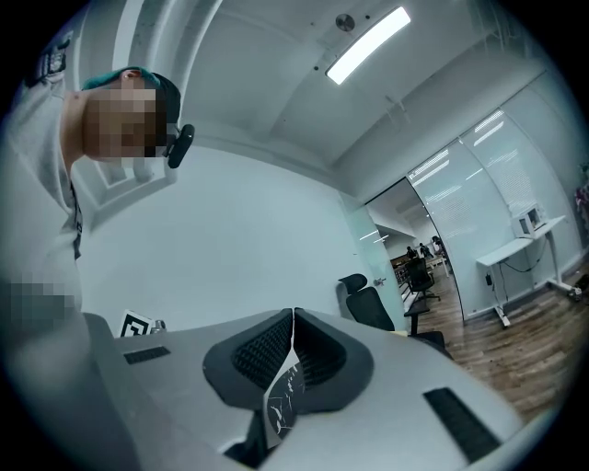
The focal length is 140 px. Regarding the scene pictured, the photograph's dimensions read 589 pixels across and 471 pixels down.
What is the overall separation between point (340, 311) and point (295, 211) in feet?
3.372

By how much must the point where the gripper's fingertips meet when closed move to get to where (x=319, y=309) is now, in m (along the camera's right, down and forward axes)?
(0.201, 0.519, 0.911)

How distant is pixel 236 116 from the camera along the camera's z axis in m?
1.444

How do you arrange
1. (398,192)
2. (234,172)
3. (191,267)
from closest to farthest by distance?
(191,267) < (234,172) < (398,192)

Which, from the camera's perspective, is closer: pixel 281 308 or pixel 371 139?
pixel 281 308

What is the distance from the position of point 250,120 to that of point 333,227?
1836 millimetres

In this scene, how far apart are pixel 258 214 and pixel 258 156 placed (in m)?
1.048

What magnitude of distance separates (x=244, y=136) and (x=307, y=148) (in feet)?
3.656

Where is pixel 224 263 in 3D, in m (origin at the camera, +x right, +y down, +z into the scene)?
(-0.428, 0.161, 0.781)

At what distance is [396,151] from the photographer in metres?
1.825

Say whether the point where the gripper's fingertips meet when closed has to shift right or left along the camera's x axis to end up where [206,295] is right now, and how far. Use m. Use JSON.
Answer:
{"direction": "left", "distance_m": 0.472}

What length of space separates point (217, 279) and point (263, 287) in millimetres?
289

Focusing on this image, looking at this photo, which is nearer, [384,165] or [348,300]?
[348,300]

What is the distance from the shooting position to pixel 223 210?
3.015ft

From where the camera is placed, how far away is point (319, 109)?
5.262 feet

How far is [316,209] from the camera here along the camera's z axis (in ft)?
5.078

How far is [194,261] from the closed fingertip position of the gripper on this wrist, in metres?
0.809

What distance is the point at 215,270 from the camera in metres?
0.733

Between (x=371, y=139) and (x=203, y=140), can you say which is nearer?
(x=203, y=140)

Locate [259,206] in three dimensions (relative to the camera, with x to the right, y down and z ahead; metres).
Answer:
(-0.297, -0.251, 1.114)

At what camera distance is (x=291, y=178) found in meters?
1.540

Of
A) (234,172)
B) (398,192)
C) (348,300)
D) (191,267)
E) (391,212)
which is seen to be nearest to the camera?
(191,267)

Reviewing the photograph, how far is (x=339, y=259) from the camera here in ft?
4.589

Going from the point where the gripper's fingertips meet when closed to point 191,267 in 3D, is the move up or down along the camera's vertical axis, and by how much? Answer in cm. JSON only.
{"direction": "down", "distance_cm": 11.5}

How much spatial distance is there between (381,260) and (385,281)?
12.65 inches

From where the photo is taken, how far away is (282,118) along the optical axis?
1.653 metres

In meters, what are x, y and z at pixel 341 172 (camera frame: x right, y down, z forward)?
(0.996, -1.375, 2.732)
